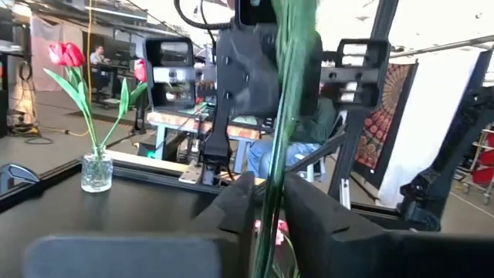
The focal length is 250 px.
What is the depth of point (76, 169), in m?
0.681
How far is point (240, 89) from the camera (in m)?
0.164
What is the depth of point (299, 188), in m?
0.085
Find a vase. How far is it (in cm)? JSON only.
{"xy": [96, 174], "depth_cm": 60.0}
